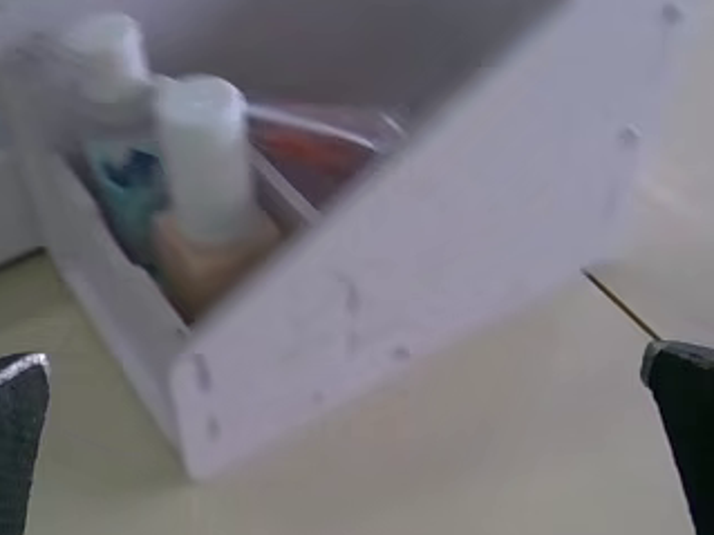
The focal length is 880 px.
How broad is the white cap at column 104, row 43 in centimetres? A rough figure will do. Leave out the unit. 2
